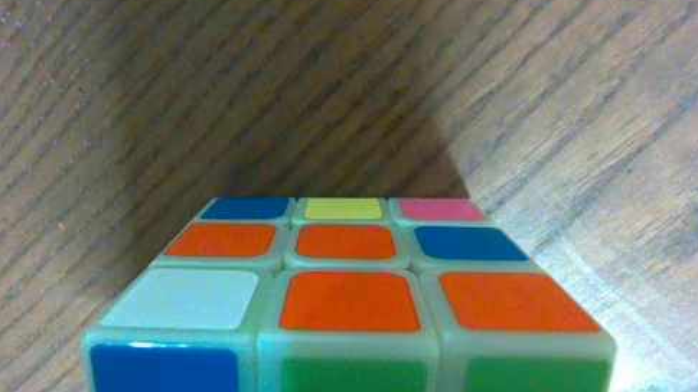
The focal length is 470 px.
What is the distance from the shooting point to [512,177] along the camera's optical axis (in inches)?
3.89

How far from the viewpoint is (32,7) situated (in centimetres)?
9.1

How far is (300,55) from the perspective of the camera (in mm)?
93

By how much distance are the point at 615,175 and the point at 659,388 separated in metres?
0.056

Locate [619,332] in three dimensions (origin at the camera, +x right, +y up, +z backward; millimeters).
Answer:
(63, -32, -107)

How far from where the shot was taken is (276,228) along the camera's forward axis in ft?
0.260

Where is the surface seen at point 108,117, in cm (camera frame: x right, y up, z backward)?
(-5.0, 1.6, -9.6)

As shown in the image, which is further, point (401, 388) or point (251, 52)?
point (251, 52)

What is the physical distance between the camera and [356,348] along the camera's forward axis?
49 millimetres

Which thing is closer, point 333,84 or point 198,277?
point 198,277

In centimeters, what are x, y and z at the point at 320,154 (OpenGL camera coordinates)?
(-0.6, 0.8, -9.8)

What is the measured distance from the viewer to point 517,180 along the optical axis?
99 mm

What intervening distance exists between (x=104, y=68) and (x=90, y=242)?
3.8 cm

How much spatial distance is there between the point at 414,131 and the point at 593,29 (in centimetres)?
3.9

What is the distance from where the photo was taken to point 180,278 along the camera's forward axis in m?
0.061

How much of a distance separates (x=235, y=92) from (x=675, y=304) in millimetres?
108

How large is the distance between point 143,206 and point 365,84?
5.4cm

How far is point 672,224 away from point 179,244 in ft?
0.329

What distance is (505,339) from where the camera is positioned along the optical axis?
1.95 inches

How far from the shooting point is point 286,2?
91 millimetres

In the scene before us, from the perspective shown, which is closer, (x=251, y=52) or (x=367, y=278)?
(x=367, y=278)
